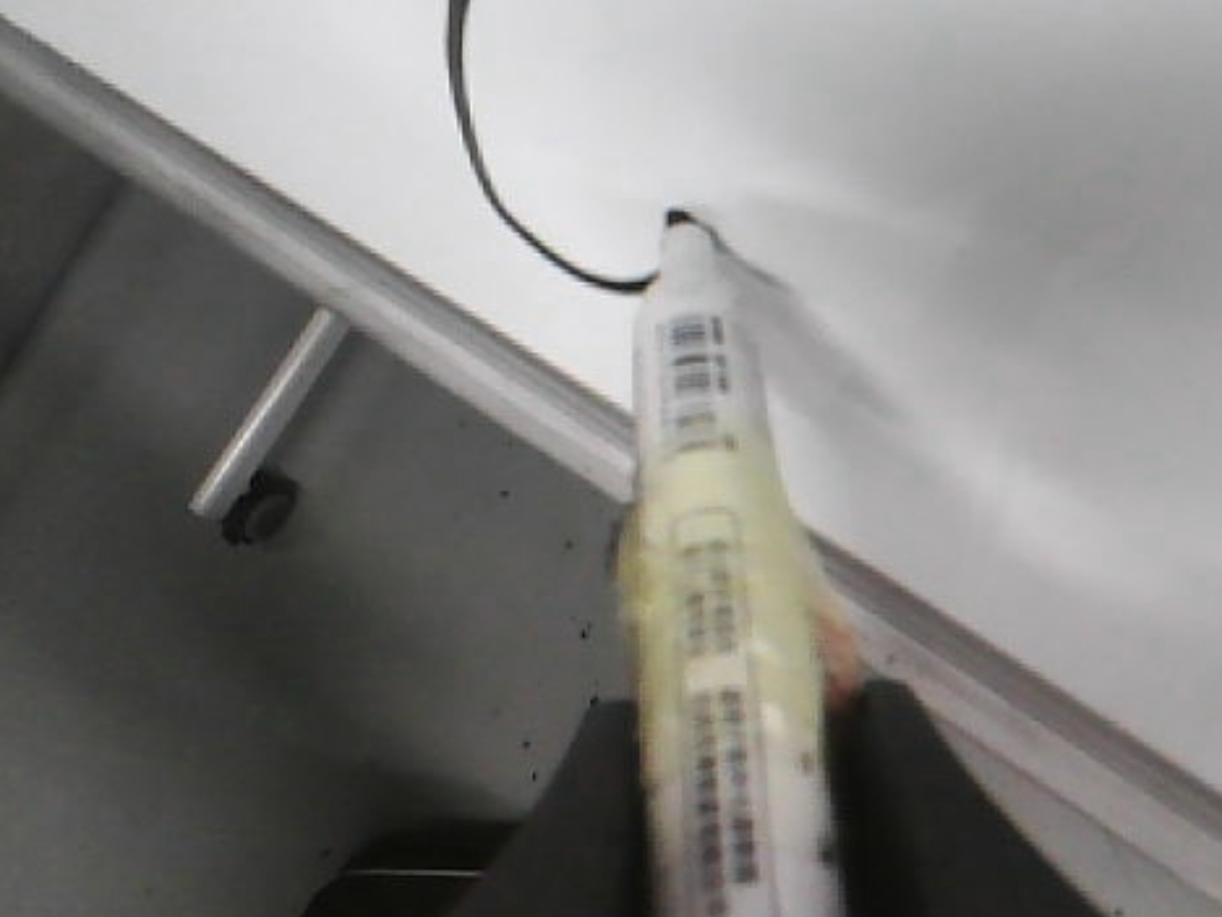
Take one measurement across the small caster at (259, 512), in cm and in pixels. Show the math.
Real span ≈ 7.4 cm
Edges: (238, 545), (284, 475)
Apparent span = √((284 - 238)² + (545 - 475)²) = 84 px
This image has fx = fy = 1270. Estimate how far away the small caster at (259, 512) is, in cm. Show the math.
Distance = focal length × real span / apparent span = 1270 × 7.4 / 84 = 111.9 cm
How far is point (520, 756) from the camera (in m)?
1.085
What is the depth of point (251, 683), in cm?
115.7
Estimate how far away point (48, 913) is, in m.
1.159
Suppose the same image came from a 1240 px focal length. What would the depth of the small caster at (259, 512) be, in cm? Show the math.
Distance = focal length × real span / apparent span = 1240 × 7.4 / 84 = 109.2 cm
